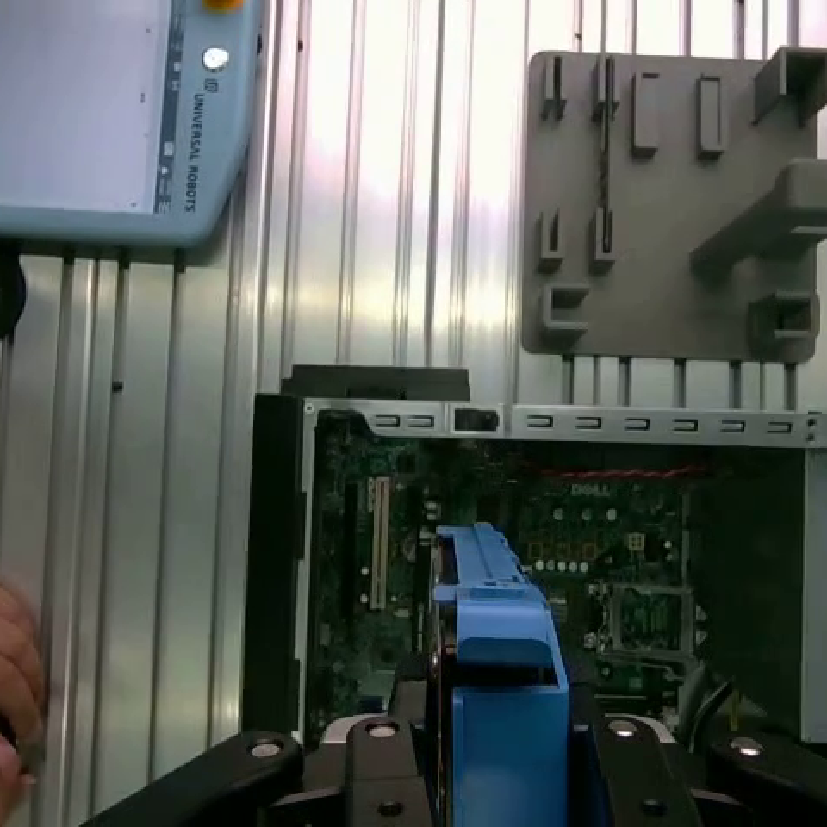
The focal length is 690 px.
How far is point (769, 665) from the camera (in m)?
0.35
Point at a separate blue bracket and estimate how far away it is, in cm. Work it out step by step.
Position in the image: (512, 681)
Endpoints: (459, 680), (563, 671)
Apparent span = sqrt((563 - 459)^2 + (680 - 671)^2) = 104 px
True span: about 2.0 cm
Distance from the camera = focal length * true span / apparent span = 690 * 2.0 / 104 = 13.3 cm
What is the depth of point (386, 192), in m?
0.49
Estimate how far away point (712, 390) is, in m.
0.49
